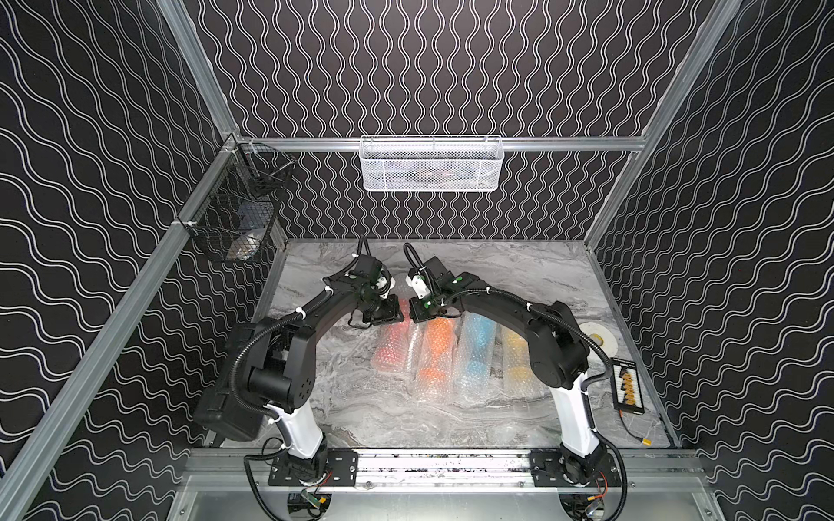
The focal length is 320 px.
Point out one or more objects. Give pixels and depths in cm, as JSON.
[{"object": "black wire basket", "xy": [230, 216], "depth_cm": 95.0}]
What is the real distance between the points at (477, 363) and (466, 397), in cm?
10.6
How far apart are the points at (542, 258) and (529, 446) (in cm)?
64.0
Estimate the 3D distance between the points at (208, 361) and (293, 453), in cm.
39.6
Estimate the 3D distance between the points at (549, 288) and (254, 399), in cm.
93.0
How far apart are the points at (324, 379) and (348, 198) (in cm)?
60.5
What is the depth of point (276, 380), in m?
0.489
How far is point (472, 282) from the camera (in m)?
0.701
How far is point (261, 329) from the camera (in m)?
0.498
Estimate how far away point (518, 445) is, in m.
0.798
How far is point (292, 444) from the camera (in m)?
0.598
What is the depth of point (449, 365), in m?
0.852
